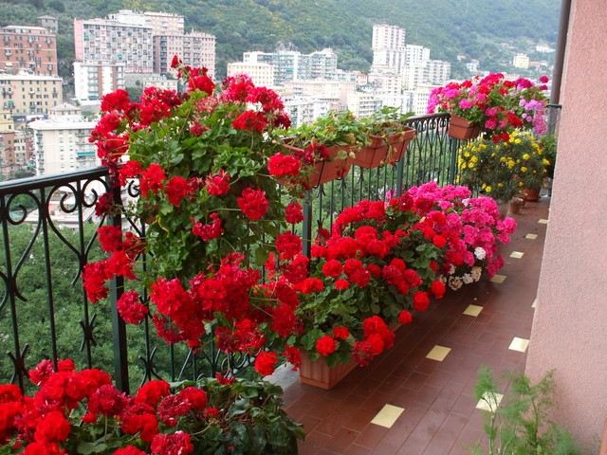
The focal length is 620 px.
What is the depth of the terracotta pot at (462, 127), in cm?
535.9
